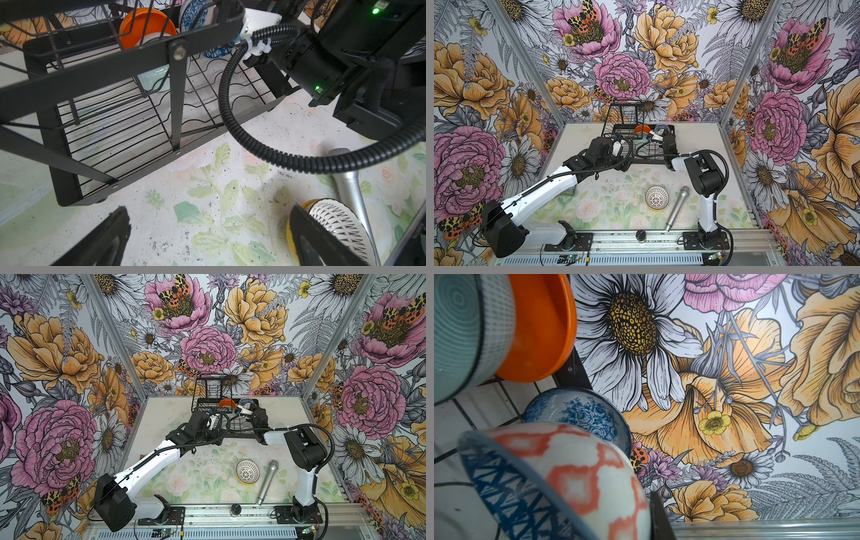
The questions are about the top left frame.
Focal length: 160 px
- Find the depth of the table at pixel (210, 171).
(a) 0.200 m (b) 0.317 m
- b
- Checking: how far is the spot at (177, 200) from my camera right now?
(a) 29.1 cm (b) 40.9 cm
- a
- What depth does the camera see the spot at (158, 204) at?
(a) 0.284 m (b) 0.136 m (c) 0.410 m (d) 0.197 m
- a
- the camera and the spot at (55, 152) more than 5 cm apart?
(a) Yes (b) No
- a
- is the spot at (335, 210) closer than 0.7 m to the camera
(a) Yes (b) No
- a
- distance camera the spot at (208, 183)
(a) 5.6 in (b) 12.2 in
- b
